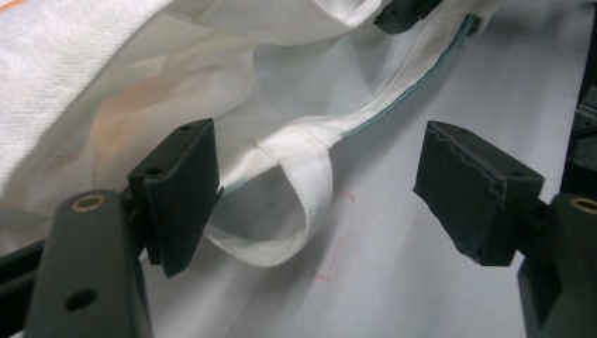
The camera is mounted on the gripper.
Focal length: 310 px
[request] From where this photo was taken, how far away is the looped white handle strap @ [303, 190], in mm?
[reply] 116 mm
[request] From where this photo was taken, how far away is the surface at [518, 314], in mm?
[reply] 137 mm
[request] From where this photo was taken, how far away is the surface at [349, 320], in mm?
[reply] 132 mm
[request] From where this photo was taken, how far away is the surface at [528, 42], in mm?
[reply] 231 mm
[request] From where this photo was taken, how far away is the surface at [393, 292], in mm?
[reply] 138 mm
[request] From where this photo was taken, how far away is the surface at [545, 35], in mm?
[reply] 236 mm
